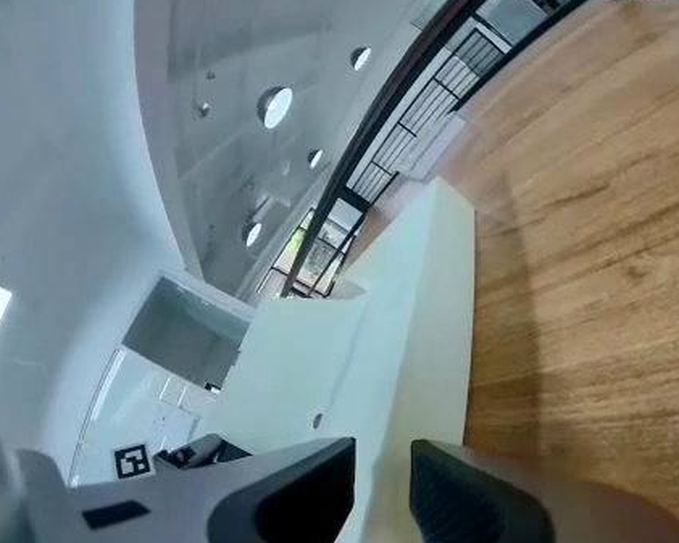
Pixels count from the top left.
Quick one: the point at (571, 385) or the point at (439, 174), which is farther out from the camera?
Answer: the point at (439, 174)
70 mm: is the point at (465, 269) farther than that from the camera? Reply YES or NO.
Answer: YES
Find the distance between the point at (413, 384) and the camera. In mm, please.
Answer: 118 mm
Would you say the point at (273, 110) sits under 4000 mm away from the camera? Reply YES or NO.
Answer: YES
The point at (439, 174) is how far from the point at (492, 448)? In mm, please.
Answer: 460 mm
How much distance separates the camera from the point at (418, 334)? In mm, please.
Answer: 136 mm
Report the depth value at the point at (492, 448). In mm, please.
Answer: 88 mm
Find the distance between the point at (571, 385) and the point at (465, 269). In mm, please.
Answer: 124 mm
